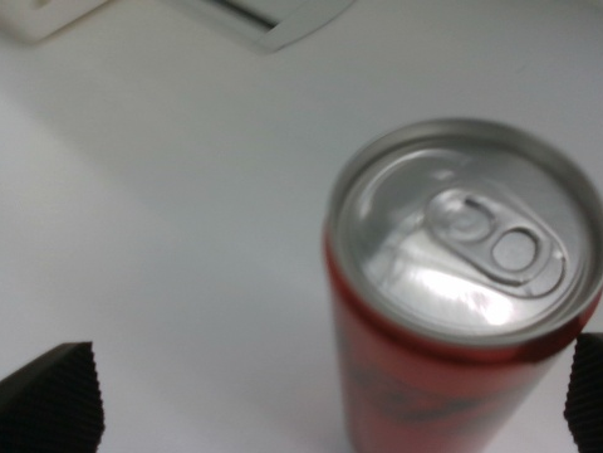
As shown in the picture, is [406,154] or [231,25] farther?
[231,25]

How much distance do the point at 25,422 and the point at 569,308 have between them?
125 mm

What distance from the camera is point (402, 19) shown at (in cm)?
36.5

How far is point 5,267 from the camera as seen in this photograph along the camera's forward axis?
0.918 feet

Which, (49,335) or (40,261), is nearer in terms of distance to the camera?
(49,335)

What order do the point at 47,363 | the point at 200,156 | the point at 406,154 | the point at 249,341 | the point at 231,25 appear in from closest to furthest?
1. the point at 47,363
2. the point at 406,154
3. the point at 249,341
4. the point at 200,156
5. the point at 231,25

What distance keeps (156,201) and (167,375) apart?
9.3 centimetres

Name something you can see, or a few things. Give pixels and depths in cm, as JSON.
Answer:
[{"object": "can", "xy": [467, 277], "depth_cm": 14.6}]

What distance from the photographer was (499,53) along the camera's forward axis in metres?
0.345

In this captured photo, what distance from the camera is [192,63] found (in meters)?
0.347

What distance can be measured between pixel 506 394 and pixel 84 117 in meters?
0.275

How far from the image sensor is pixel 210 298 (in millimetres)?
263

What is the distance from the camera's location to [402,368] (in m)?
0.150

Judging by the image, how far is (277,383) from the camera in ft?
0.788

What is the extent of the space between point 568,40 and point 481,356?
283 mm

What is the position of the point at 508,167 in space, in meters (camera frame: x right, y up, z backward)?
(0.061, 0.017, -0.167)

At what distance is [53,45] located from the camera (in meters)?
0.367

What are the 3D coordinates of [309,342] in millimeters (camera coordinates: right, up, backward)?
(4, -51, -249)
